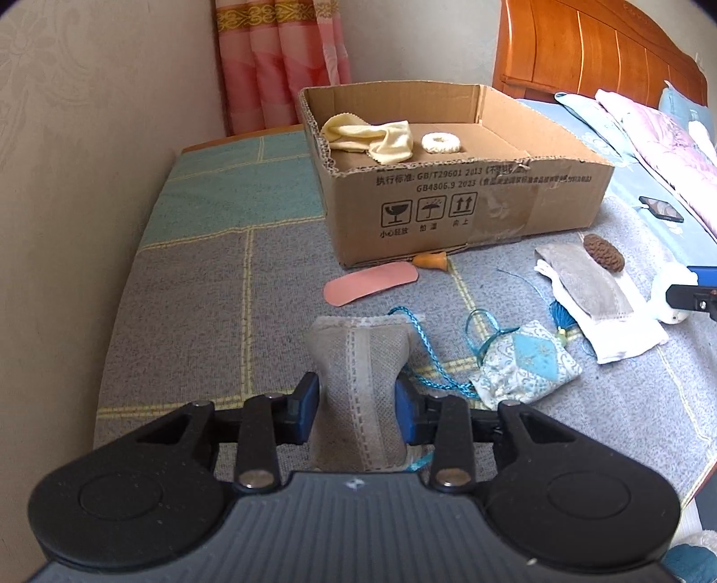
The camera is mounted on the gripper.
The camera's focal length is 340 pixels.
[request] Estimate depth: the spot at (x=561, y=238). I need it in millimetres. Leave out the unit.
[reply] 260
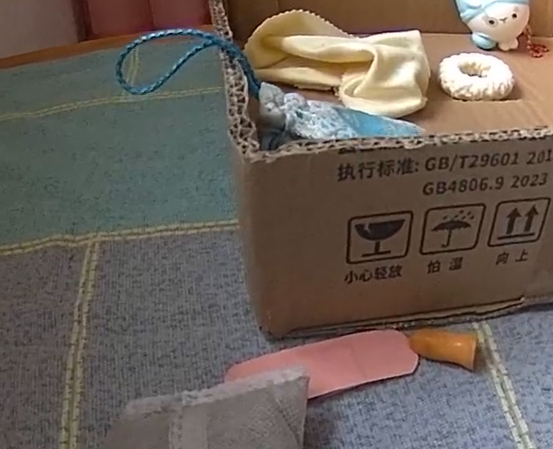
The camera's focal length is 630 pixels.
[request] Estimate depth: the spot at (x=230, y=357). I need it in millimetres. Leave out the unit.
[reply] 212
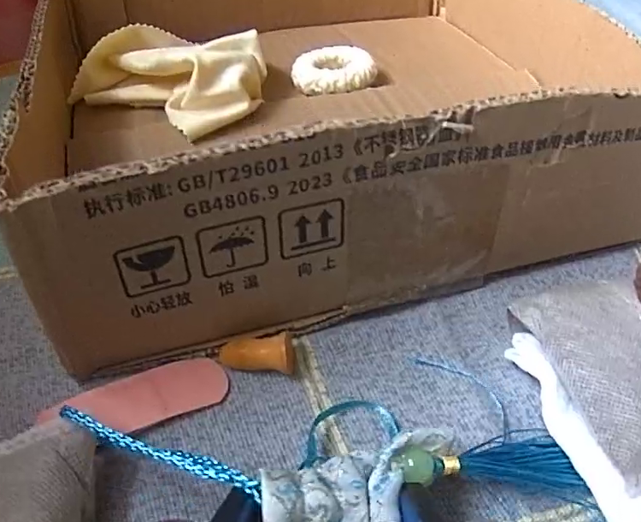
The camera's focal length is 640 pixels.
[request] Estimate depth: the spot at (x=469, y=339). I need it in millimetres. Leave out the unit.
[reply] 221
